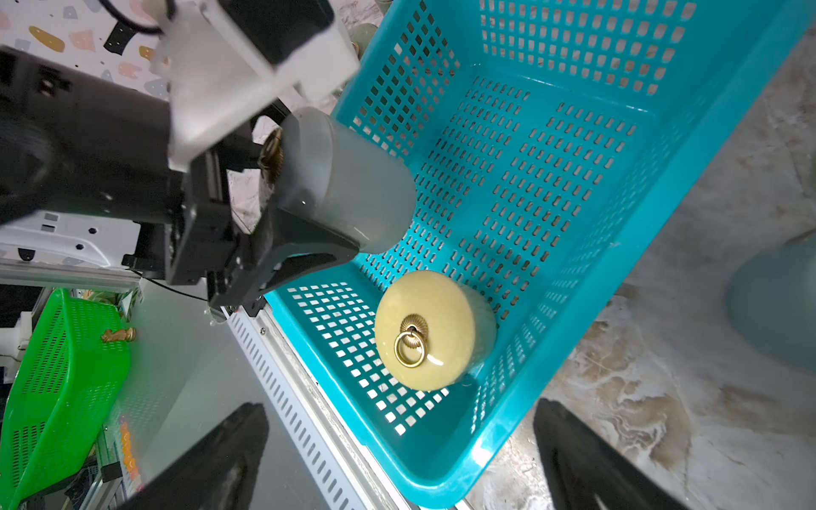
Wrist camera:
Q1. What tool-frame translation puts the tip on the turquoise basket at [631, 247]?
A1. right 0.113 m, up 0.027 m, forward 0.066 m

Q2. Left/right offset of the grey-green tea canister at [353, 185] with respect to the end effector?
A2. left 0.030 m

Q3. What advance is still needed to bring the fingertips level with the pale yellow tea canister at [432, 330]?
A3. roughly 0.091 m

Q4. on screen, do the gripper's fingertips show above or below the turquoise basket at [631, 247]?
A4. below

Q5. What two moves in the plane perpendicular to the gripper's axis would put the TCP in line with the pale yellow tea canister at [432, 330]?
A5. right 0.020 m, down 0.044 m

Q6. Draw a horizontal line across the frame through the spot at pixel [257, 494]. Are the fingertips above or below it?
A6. above

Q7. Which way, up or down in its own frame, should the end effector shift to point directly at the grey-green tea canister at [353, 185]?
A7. up

